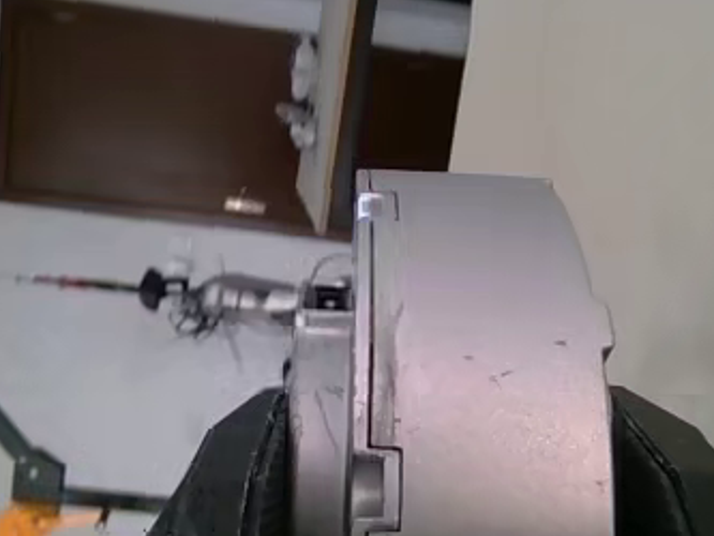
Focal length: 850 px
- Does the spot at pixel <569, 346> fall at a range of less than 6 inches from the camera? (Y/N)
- Y.
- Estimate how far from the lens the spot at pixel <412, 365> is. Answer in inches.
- About 3.2 inches.
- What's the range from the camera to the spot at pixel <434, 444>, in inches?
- About 3.1 inches.
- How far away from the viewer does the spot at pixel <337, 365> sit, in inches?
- About 3.6 inches.
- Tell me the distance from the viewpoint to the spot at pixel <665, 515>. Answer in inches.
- About 2.9 inches.
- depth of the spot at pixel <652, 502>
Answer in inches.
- About 3.1 inches.
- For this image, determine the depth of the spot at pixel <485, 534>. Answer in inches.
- About 3.0 inches.
